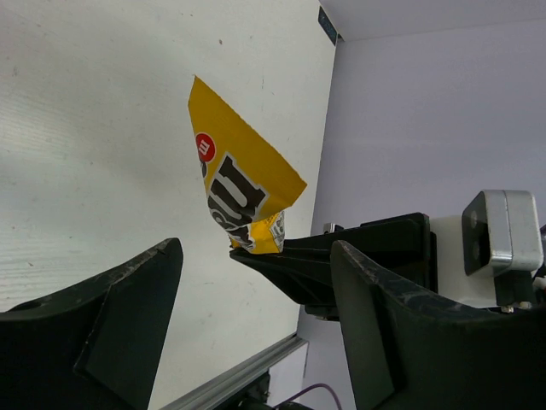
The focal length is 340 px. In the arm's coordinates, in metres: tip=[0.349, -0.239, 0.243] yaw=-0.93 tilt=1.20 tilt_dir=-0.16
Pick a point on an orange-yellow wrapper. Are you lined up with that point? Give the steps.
Orange-yellow wrapper: pixel (245, 198)
Where the gripper would land if lowered vertically: (7, 206)
Offset right in the image ≈ -0.003 m
Offset up in the image ≈ 0.021 m
Image right, in the arm's axes = (cos(yaw), sin(yaw)) = (cos(-0.93), sin(-0.93)) = (0.598, -0.802)
Image up, in the arm's axes = (-sin(yaw), cos(yaw)) = (0.802, 0.598)
Move = offset right × image right + offset up × image up = -0.003 × (0.598, -0.802) + 0.021 × (0.802, 0.598) = (0.015, 0.015) m
Target = tip + move = (0.349, -0.239) + (0.015, 0.015) = (0.364, -0.224) m
Length of the move = √(0.015² + 0.015²) = 0.021 m
Lined up (within 0.02 m)? 0.021 ≥ 0.02, so no
